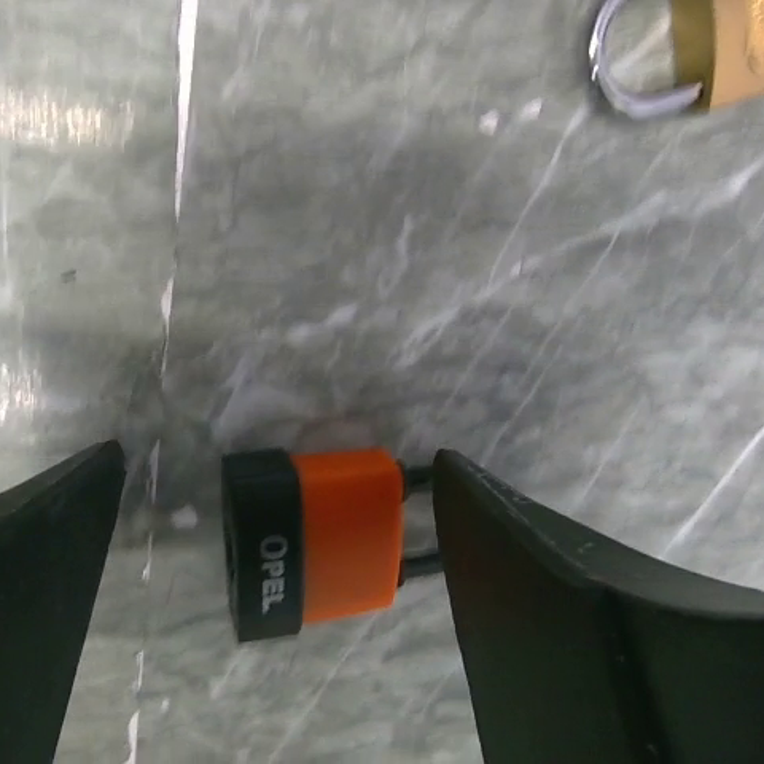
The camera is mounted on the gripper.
[request] How far is the brass padlock from where the fingertips are?
[reply] Roughly 13.8 cm
